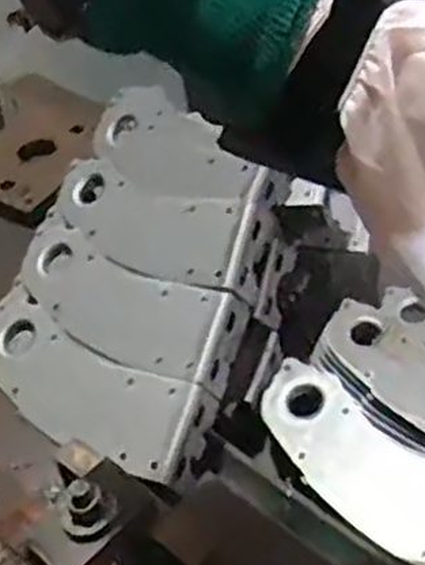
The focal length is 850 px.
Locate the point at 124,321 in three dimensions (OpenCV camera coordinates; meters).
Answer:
(-0.057, 0.025, 0.559)

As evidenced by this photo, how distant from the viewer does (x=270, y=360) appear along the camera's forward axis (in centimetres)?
60.4

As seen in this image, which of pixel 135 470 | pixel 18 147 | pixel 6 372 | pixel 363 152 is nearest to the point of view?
pixel 363 152

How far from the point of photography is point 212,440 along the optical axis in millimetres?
557

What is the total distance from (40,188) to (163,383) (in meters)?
0.327

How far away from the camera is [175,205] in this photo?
0.588 meters

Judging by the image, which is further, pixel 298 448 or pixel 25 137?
pixel 25 137

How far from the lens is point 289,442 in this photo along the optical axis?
1.818 ft

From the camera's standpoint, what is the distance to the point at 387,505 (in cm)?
51.5

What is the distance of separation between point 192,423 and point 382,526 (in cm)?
12.7

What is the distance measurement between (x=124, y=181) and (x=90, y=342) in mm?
123

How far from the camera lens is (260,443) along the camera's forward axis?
1.987 ft

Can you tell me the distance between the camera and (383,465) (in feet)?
1.740

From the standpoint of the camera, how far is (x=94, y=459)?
493 millimetres

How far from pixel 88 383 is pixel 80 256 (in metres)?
0.098

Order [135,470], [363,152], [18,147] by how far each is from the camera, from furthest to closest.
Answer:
1. [18,147]
2. [135,470]
3. [363,152]

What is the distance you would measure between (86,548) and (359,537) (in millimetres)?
161

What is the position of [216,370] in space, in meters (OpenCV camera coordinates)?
(0.003, 0.054, 0.540)

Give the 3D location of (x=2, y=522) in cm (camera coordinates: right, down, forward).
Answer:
(-11.4, 12.9, 47.9)

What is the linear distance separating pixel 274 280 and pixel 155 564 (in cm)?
22.4

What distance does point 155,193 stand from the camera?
1.972 feet

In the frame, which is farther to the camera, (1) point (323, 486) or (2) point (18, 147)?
(2) point (18, 147)
